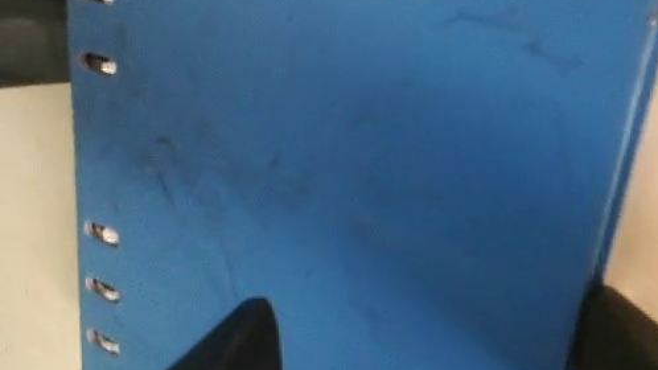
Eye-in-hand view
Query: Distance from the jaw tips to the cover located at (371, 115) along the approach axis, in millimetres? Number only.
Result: 18
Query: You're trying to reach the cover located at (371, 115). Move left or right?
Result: left
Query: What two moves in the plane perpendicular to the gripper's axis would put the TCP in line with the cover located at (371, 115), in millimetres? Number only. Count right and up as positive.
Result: [-11, 40]
